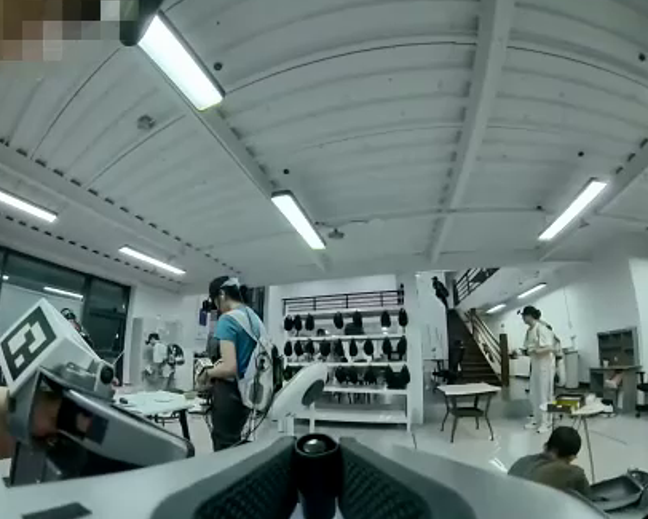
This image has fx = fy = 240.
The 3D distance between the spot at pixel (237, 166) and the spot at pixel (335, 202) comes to 1.21 meters.
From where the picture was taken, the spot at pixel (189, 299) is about 4.84 meters away.
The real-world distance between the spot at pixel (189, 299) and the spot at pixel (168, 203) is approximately 2.94 meters.
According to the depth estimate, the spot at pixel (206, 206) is 2.75 meters from the camera.
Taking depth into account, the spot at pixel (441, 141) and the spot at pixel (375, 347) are 2.73 meters apart.
